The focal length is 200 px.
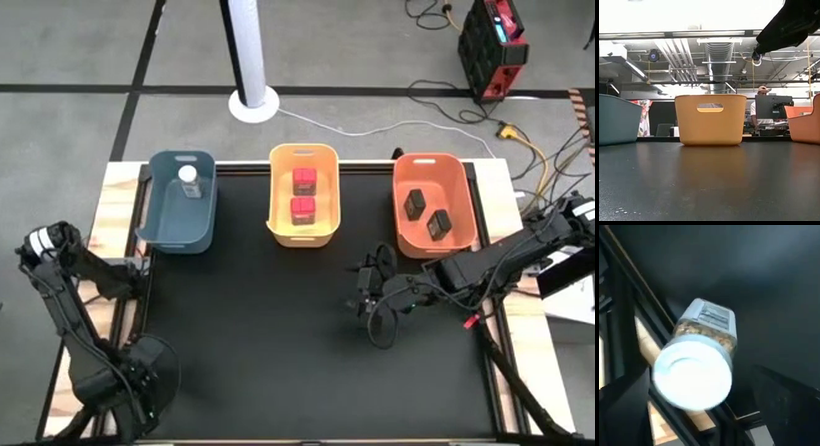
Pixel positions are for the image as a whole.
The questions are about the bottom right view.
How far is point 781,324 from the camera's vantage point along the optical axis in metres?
0.213

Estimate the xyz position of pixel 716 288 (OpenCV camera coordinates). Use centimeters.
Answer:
(0.6, -4.7, 20.2)

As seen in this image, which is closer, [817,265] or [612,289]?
[612,289]

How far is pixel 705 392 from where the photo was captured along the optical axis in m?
0.113

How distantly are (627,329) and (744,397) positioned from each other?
0.174m

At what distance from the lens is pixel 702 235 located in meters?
0.183

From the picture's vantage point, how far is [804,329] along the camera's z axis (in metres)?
0.214

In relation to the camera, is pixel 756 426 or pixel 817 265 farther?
pixel 756 426

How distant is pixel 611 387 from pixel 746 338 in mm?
169

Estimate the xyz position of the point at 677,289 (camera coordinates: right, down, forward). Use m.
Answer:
(-0.034, -0.047, 0.204)

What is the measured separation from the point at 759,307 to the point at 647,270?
0.119 metres

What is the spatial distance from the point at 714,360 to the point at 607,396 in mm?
59

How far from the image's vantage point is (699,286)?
201mm

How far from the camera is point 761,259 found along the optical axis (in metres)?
0.190

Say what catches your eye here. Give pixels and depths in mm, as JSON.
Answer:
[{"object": "white round lid", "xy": [693, 378], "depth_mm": 111}]

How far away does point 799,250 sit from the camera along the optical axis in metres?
0.186

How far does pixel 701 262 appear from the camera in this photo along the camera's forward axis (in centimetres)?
19.3

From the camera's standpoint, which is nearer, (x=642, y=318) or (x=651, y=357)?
(x=642, y=318)
